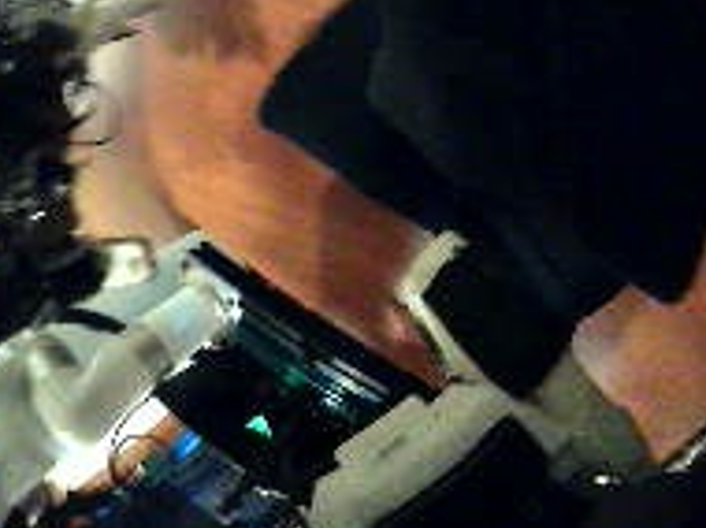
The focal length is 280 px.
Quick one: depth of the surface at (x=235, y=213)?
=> 0.26m.
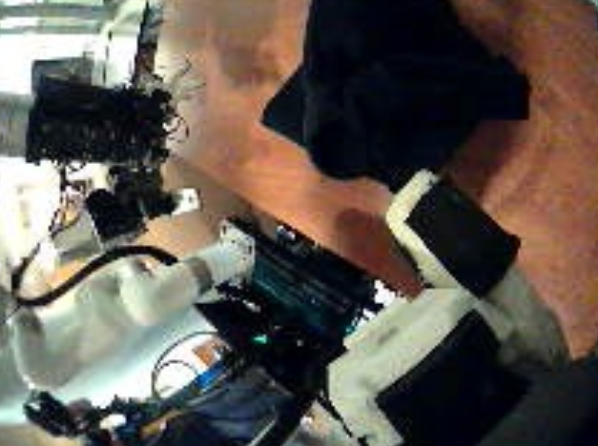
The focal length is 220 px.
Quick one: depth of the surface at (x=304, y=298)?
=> 0.53m.
